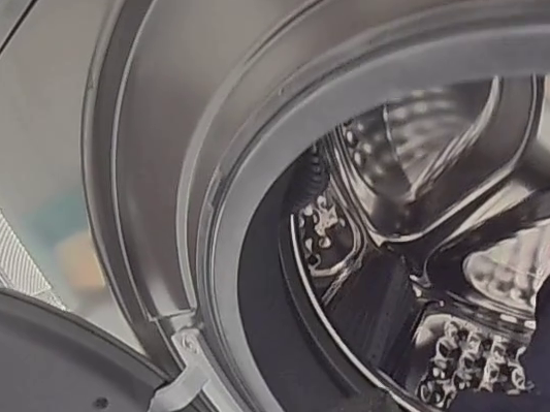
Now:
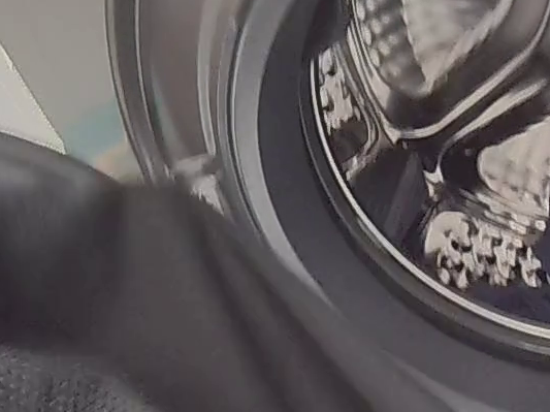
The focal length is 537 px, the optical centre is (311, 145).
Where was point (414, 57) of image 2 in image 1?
[399, 161]
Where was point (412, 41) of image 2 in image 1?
[397, 150]
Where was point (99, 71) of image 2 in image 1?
[80, 223]
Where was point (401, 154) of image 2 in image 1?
[388, 258]
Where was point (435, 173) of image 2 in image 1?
[422, 277]
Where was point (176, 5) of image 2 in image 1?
[153, 174]
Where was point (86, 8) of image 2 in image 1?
[63, 166]
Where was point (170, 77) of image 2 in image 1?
[150, 237]
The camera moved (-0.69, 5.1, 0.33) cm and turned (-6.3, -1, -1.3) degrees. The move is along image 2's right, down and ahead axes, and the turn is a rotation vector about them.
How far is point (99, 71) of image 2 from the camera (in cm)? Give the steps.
Match in image 1: (80, 223)
Lens distortion: too large to triangulate
Depth ≈ 29.1 cm
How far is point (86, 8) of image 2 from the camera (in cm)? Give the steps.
Match in image 1: (63, 166)
Lens distortion: too large to triangulate
Depth ≈ 26.8 cm
